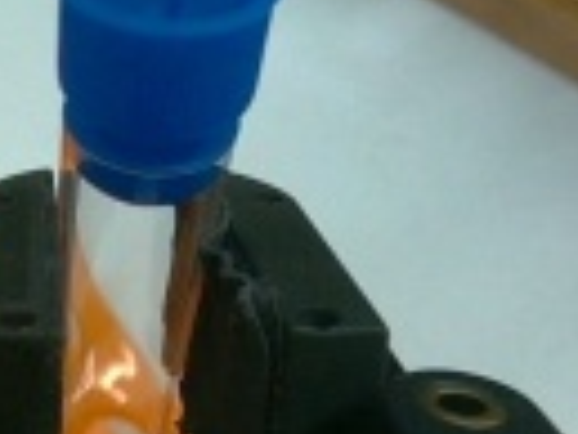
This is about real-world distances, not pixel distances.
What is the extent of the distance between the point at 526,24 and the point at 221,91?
0.231 meters

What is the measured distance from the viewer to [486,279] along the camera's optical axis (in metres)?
0.228

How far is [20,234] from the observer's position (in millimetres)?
86

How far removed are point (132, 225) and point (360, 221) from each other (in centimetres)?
15.6

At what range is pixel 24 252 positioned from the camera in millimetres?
83

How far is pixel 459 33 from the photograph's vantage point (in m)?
0.294

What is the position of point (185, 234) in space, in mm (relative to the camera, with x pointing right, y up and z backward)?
(-9, -1, -81)

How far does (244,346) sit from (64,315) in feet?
0.053

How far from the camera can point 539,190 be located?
0.829ft

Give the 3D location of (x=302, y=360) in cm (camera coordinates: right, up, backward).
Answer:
(0.1, -1.1, -7.7)

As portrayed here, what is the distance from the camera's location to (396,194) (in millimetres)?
241

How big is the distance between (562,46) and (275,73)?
7.6cm

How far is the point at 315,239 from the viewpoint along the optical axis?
91mm

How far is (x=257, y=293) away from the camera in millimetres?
82

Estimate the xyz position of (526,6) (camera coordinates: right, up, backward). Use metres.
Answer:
(0.061, 0.057, -0.286)

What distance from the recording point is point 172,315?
86 millimetres
